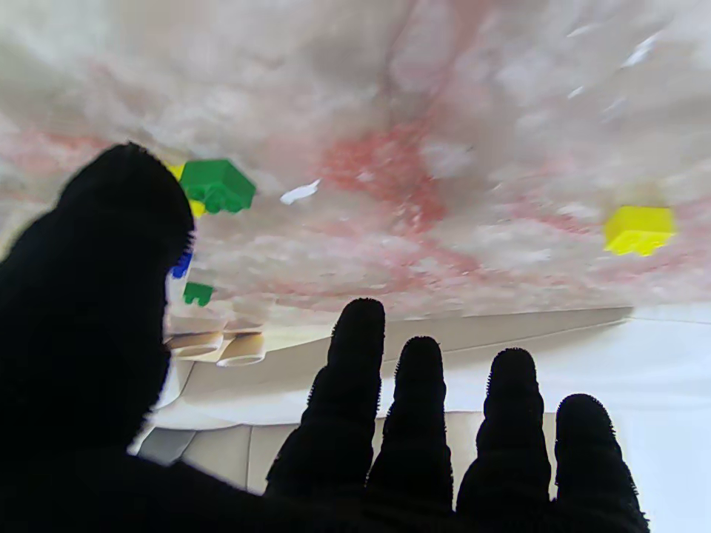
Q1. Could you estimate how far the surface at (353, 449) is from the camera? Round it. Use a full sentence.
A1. The surface at (353, 449) appears at a camera distance of 10 cm.

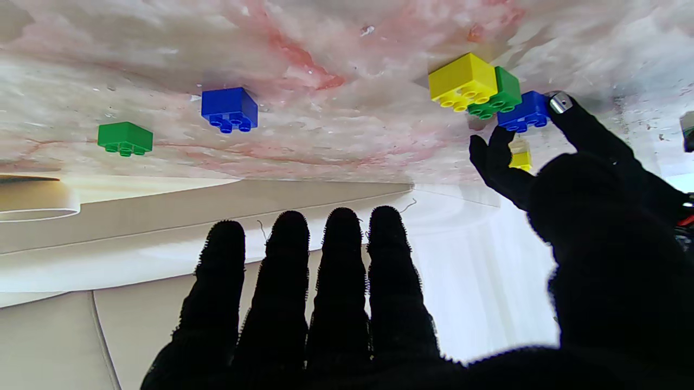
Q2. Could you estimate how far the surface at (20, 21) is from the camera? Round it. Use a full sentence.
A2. The surface at (20, 21) appears at a camera distance of 14 cm.

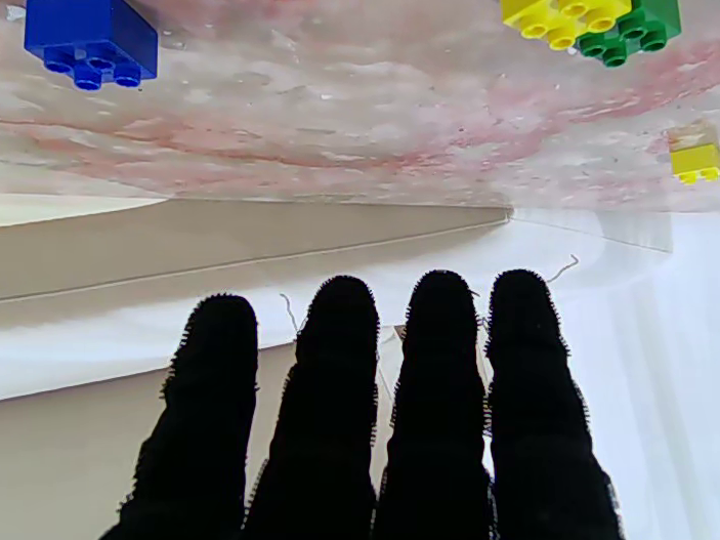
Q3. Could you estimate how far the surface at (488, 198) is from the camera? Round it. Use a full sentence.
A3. The surface at (488, 198) appears at a camera distance of 55 cm.

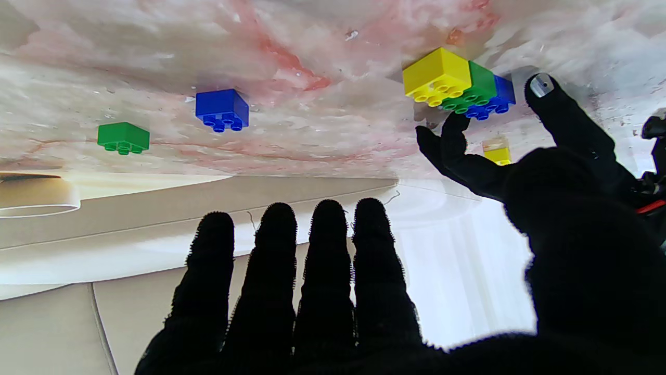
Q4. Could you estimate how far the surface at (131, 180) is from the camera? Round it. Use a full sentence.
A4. The surface at (131, 180) appears at a camera distance of 47 cm.

